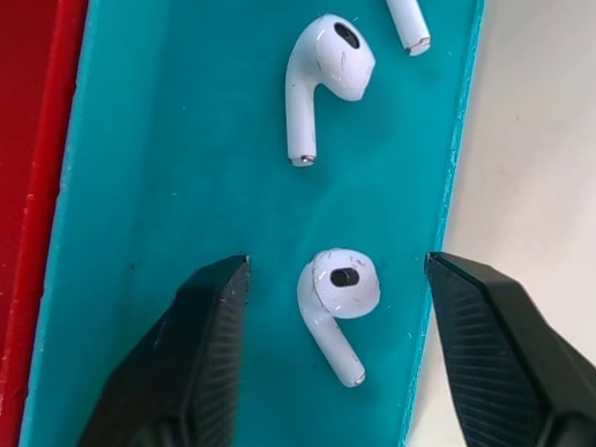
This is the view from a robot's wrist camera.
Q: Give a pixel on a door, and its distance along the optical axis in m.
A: No door in this image
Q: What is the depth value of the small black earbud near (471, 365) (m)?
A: Not in view
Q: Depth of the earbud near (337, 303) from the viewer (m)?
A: 0.112 m
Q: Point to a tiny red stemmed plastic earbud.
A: No tiny red stemmed plastic earbud in view
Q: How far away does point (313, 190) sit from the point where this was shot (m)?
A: 0.118 m
